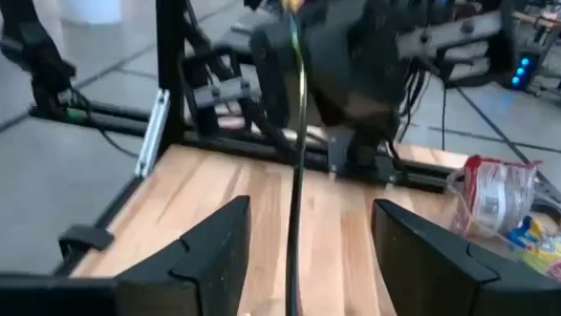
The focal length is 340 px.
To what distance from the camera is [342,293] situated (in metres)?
0.43

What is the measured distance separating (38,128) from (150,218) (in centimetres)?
221.6

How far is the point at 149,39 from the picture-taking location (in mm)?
3985

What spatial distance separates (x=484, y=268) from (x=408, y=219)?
25 mm

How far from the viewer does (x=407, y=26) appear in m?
0.18

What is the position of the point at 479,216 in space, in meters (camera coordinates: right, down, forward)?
(0.303, 0.089, 0.515)

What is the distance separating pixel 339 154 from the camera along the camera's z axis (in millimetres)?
653

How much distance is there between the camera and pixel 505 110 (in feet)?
12.47

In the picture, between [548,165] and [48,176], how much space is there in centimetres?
363.5

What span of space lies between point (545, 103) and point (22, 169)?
5.37m

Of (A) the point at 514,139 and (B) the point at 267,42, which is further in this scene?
(A) the point at 514,139

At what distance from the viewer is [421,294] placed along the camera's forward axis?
7.7cm

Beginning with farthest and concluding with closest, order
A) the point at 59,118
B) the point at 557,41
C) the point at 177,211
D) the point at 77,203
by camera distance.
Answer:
the point at 557,41 → the point at 77,203 → the point at 59,118 → the point at 177,211

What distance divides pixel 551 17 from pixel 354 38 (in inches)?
226.42

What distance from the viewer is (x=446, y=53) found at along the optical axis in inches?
7.13

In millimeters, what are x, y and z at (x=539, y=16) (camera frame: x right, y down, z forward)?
(3444, -1883, 4449)

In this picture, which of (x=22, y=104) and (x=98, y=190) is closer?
(x=98, y=190)

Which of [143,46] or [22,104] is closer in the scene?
[22,104]

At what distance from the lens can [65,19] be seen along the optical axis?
399.6 centimetres

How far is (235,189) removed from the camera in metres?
0.57

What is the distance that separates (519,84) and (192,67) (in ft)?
17.94

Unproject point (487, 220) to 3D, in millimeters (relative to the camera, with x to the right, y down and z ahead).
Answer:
(314, 95, 515)

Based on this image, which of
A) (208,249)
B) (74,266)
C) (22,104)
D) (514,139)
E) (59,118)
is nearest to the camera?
(208,249)
